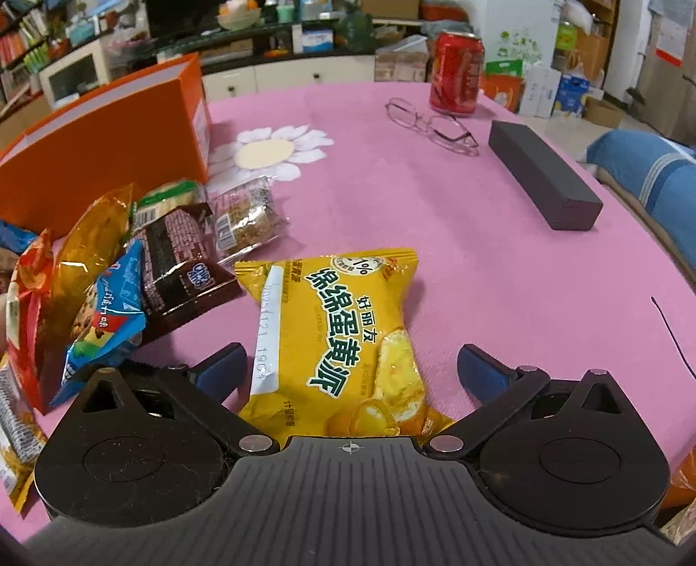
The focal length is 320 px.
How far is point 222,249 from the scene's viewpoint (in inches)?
7.32

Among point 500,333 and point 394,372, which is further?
point 500,333

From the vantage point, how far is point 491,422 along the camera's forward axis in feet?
0.205

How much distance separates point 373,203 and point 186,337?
161mm

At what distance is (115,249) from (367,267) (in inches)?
6.87

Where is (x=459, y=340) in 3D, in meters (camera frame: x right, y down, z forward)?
(0.055, 0.036, 0.165)

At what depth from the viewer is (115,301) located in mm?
134

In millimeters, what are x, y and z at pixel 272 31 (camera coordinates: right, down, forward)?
(-396, -1150, 1202)

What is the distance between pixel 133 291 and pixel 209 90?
59.60 inches

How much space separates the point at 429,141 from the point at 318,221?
175mm

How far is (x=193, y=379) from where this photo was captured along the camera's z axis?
0.282 feet

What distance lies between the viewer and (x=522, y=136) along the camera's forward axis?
27.8 centimetres

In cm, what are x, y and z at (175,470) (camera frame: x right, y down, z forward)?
(-3.2, 3.6, 4.4)

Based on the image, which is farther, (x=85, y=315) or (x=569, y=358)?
(x=569, y=358)

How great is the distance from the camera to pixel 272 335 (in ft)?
0.412

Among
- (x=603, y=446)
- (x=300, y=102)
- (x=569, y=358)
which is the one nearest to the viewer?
(x=603, y=446)

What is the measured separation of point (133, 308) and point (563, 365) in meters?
0.233

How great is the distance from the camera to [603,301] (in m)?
0.179

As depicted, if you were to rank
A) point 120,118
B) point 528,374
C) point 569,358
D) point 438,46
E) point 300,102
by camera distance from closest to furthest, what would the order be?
point 528,374, point 569,358, point 120,118, point 438,46, point 300,102

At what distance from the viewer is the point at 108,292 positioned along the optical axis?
136mm

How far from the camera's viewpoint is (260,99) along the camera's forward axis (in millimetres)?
424

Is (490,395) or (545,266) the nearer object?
(490,395)

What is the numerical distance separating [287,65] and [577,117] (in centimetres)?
190.1
